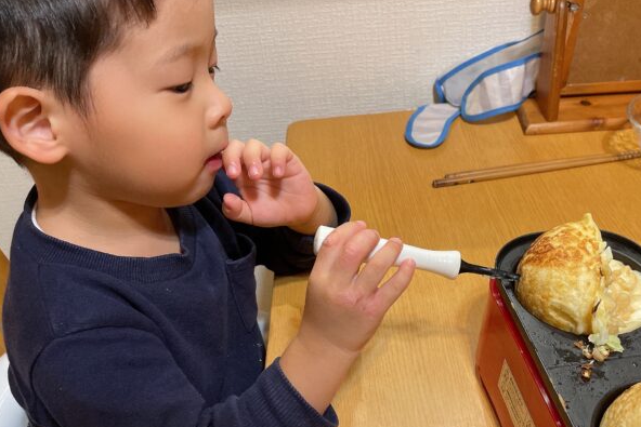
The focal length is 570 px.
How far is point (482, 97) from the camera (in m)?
1.052
